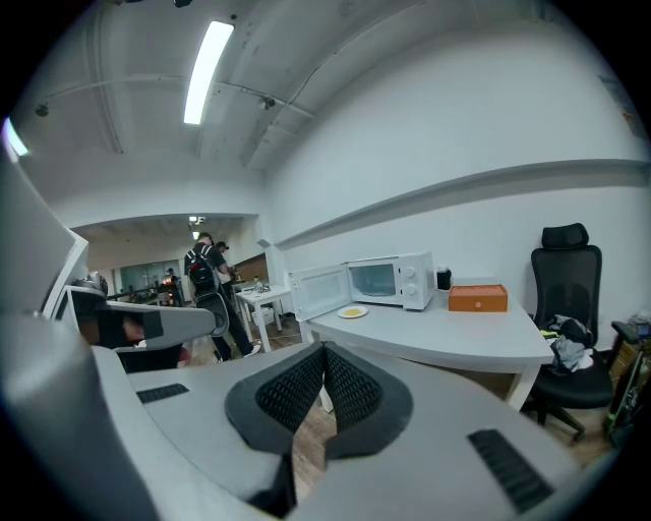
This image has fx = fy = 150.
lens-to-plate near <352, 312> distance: 75 centimetres.
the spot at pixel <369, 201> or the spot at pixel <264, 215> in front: The spot at pixel <369, 201>.
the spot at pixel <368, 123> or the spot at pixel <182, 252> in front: The spot at pixel <368, 123>.
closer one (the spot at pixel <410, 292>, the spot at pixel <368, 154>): The spot at pixel <410, 292>.
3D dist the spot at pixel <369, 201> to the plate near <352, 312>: 109 centimetres.
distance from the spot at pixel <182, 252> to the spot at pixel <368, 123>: 569 centimetres.
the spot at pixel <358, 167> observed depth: 140 centimetres.
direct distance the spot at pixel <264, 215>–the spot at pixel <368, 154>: 229 centimetres.
